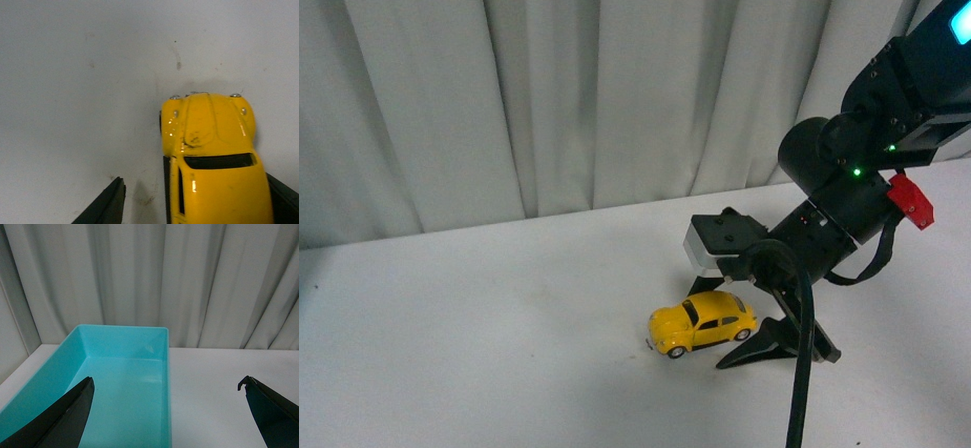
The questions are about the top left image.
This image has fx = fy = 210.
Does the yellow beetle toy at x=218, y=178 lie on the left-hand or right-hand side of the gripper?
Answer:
right
